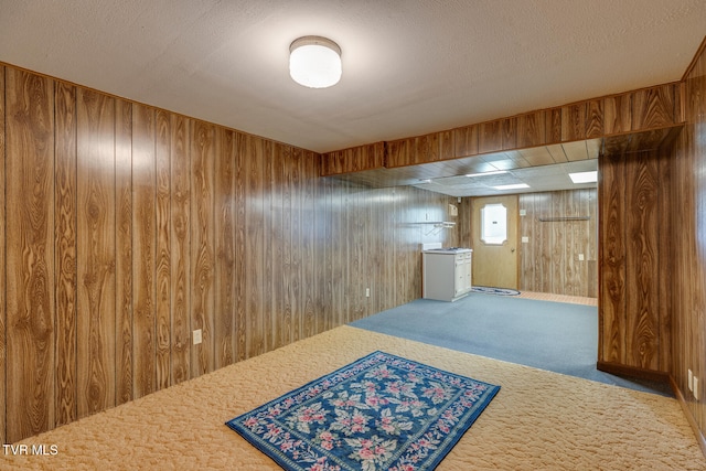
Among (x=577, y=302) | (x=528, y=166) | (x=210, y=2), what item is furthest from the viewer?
(x=577, y=302)

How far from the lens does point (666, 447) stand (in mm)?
1830

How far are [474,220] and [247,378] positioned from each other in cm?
623

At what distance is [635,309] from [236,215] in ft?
11.8

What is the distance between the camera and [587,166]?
12.0ft

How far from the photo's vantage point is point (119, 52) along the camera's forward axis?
1.76 meters

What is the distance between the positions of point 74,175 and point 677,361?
172 inches

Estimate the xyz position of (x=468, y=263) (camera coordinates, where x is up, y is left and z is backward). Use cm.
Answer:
(-53, -221, -632)

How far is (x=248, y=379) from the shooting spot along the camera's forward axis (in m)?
2.75

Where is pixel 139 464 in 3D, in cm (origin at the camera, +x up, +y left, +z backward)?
(-120, 112, -173)

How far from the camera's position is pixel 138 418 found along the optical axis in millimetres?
2168

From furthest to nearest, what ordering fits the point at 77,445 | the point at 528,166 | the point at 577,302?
1. the point at 577,302
2. the point at 528,166
3. the point at 77,445

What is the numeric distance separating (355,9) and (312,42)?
0.28 m

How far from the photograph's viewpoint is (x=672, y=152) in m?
2.54

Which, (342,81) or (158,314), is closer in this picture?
(342,81)

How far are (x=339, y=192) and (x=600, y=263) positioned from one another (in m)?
2.87

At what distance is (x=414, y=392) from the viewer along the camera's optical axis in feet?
8.19

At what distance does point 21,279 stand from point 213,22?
73.1 inches

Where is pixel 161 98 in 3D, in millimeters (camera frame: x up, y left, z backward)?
(978, 1369, -2357)

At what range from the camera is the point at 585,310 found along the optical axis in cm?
506

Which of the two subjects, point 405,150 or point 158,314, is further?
point 405,150

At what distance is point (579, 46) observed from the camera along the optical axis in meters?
1.70

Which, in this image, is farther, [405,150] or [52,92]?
[405,150]
